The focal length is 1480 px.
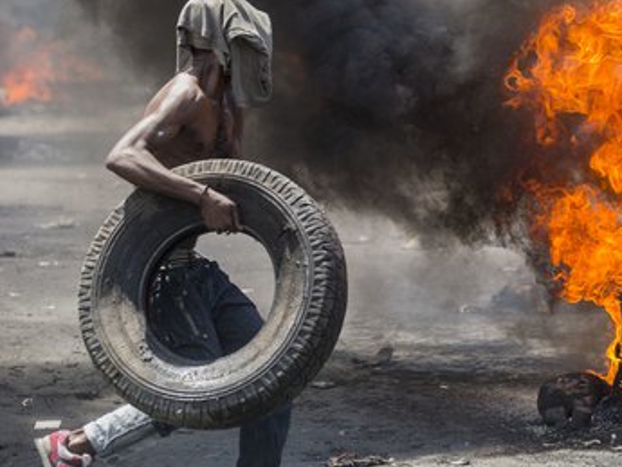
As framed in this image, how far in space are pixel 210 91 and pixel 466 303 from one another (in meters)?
5.04

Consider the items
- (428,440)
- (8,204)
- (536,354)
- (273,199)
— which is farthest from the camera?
(8,204)

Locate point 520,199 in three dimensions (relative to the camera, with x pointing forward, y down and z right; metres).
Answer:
(8.73, -0.20, 1.24)

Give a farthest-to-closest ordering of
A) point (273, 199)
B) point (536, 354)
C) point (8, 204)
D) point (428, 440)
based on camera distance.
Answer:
point (8, 204) → point (536, 354) → point (428, 440) → point (273, 199)

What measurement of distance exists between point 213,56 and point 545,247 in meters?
3.29

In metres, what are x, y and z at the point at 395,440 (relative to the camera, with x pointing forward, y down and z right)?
(7.02, 0.98, 0.40)

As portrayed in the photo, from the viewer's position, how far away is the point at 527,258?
893 cm

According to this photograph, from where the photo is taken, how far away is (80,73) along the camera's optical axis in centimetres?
3107

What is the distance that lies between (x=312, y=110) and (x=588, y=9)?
6.82ft

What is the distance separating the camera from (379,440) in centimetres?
703

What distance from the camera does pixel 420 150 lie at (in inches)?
363

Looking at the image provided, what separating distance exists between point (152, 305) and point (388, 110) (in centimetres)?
366

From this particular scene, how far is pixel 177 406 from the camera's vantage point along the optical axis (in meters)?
5.37

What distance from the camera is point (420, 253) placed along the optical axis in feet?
41.5

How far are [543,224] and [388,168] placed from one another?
1.37m

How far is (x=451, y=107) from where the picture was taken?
354 inches

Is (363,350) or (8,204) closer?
(363,350)

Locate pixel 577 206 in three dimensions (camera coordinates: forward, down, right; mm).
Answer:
(8008, -147, 1458)

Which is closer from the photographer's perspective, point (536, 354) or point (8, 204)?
point (536, 354)

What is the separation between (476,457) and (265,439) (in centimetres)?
138

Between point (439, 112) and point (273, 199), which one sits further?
point (439, 112)

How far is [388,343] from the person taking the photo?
9230 millimetres

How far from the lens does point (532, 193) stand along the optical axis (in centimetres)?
857
